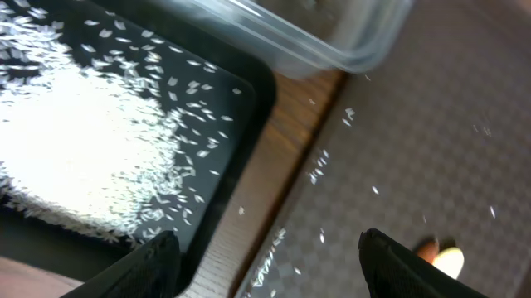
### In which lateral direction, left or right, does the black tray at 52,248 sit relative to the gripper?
Left.

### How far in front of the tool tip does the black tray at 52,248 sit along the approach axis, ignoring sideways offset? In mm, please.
68 millimeters.

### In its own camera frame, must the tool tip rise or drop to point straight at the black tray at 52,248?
Down.

